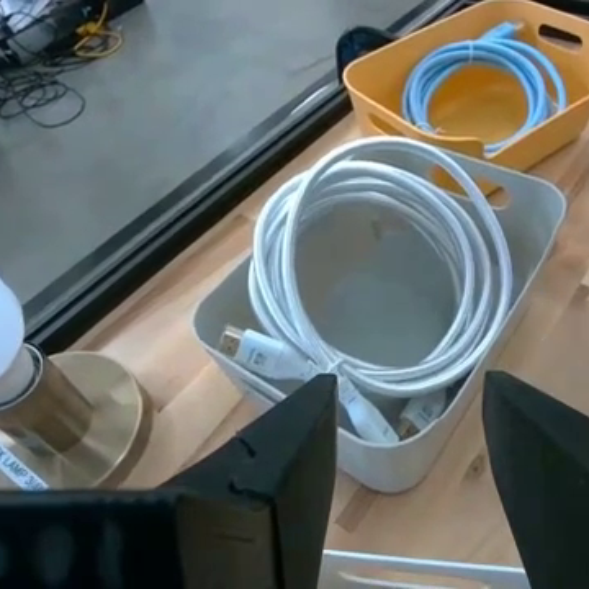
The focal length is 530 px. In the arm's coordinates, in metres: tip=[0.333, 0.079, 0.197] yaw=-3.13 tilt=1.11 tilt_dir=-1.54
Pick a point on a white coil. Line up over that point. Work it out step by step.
White coil: pixel (382, 270)
Where the gripper would land: (403, 573)
Gap right in the image ≈ -0.002 m
Gap up in the image ≈ 0.223 m
Image right, in the arm's axes = (cos(yaw), sin(yaw)) = (cos(-3.13), sin(-3.13)) = (-1.000, -0.012)
Image up, in the arm's axes = (-sin(yaw), cos(yaw)) = (0.012, -1.000)
Move = gap right × image right + gap up × image up = -0.002 × (-1.000, -0.012) + 0.223 × (0.012, -1.000) = (0.005, -0.223) m
New position = tip + move = (0.333, 0.079) + (0.005, -0.223) = (0.338, -0.144) m
Length of the move = √(0.005² + (-0.223)²) = 0.223 m
Lined up before moving (within 0.02 m)? 0.223 ≥ 0.02, so no
